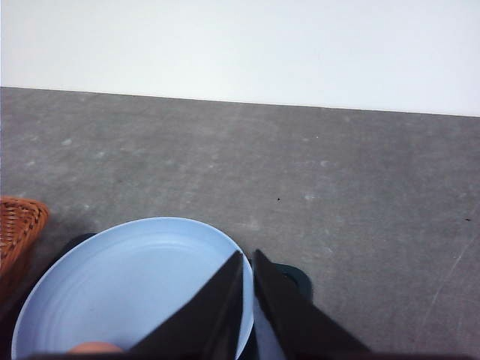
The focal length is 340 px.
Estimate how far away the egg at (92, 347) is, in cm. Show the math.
Physical span: about 3.5 cm
Opposite edges: (73, 347), (119, 347)
Span in the image = 119 - 73 = 46 px
Distance from the camera = focal length * physical span / span in the image = 340 * 3.5 / 46 = 25.9 cm
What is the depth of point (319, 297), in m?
0.328
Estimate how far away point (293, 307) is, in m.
0.083
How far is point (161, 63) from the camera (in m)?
0.686
